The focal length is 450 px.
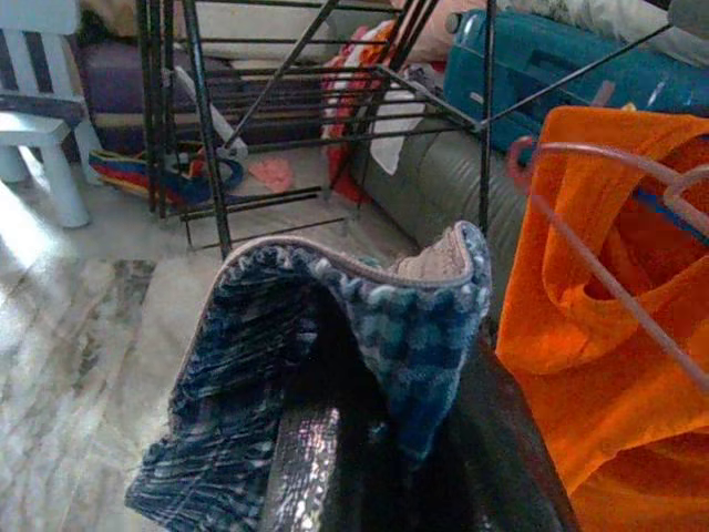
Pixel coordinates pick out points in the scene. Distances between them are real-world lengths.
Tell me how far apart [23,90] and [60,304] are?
2.046ft

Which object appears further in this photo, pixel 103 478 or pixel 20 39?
pixel 20 39

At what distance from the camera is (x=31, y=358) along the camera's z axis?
2.900ft

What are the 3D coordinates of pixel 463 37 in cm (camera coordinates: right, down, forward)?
(24.9, -52.4, 102.4)

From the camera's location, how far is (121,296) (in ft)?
3.399

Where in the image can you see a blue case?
[576,65]

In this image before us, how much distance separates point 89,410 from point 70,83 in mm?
892

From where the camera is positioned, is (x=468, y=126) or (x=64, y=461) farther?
(x=468, y=126)

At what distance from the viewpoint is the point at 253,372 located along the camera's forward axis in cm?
8.7

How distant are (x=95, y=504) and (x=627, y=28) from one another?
127.2 cm

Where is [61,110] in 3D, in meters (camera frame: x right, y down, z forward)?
(-0.754, -0.396, 1.143)

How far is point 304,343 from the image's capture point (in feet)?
0.266

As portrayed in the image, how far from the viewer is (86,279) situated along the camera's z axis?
1060 mm

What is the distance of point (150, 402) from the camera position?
847 mm

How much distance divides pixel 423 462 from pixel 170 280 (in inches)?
44.66

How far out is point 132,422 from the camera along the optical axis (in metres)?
0.812

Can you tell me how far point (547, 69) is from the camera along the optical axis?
0.889m
